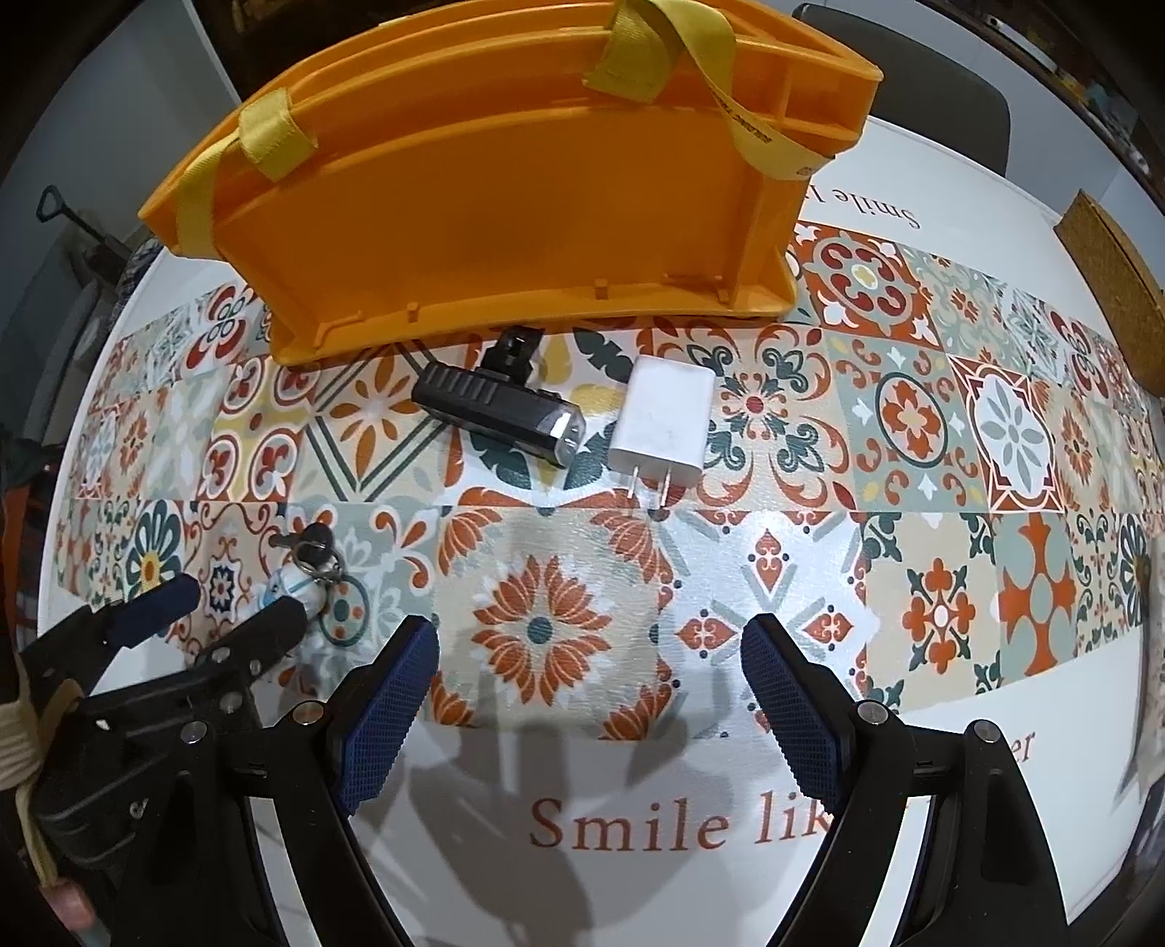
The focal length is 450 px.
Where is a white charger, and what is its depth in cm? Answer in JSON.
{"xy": [662, 426], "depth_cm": 16.8}
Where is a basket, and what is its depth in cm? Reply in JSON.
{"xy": [510, 189], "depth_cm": 13.6}
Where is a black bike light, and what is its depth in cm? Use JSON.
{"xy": [495, 411], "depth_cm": 16.8}
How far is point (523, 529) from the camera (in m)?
0.184
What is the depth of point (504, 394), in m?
0.169
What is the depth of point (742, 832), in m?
0.140
